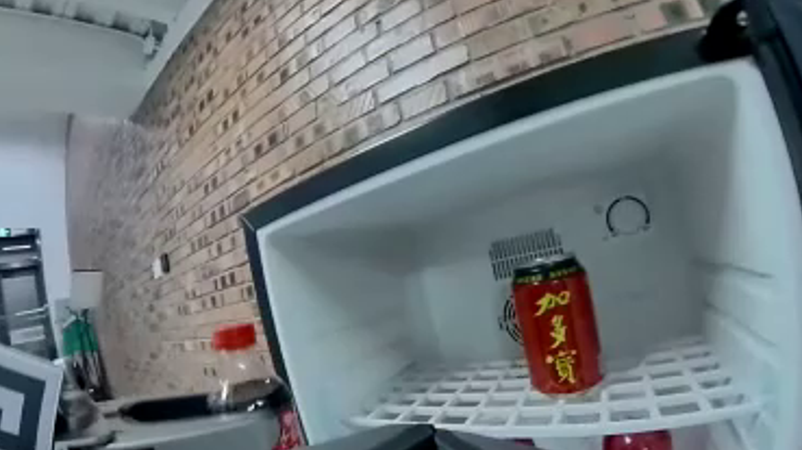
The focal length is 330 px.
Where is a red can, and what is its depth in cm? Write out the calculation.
Position in the image: (553, 329)
Edge pixels: (522, 336), (594, 320)
Span in pixels = √((594 - 522)² + (336 - 320)²) = 74 px
Physical span ≈ 6.0 cm
Depth = focal length × physical span / span in pixels = 330 × 6.0 / 74 = 26.8 cm
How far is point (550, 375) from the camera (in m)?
0.251
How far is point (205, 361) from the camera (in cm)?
125.4
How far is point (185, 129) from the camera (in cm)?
112.3
